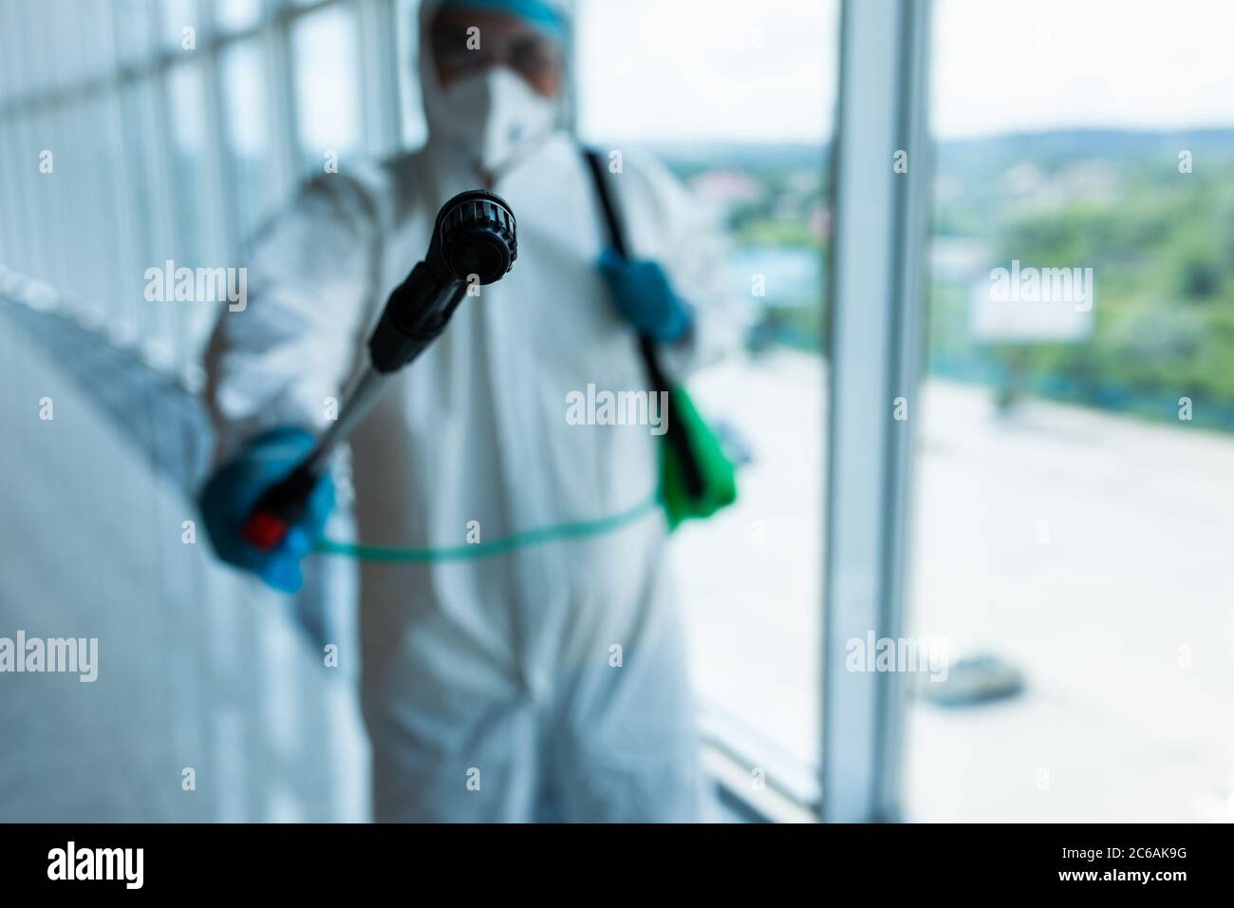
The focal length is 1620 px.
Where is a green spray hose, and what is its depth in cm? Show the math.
Pixel: (492, 546)
Endpoints: (319, 551), (659, 504)
Size in pixels = √((659 − 319)² + (551 − 504)²) = 343 px
Physical size ≈ 39.3 cm
Depth = focal length × physical size ÷ size in pixels = 1620 × 39.3 ÷ 343 = 185.6 cm
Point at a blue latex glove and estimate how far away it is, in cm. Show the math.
Pixel: (246, 493)
Endpoints: (263, 579), (266, 432)
Size in pixels = √((266 − 263)² + (579 − 432)²) = 147 px
Physical size ≈ 15.2 cm
Depth = focal length × physical size ÷ size in pixels = 1620 × 15.2 ÷ 147 = 167.5 cm
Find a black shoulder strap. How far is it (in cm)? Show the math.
Pixel: (645, 341)
Endpoints: (590, 148), (696, 494)
Size in pixels = √((696 − 590)² + (494 − 148)²) = 362 px
Physical size ≈ 42.7 cm
Depth = focal length × physical size ÷ size in pixels = 1620 × 42.7 ÷ 362 = 191.1 cm
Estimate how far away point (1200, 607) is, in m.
2.194
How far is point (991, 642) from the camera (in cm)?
252.6
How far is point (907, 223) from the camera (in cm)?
221.4
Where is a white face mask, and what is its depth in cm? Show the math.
Pixel: (492, 118)
Endpoints: (424, 111), (554, 122)
Size in pixels = √((554 − 424)² + (122 − 111)²) = 130 px
Physical size ≈ 14.4 cm
Depth = focal length × physical size ÷ size in pixels = 1620 × 14.4 ÷ 130 = 179.4 cm
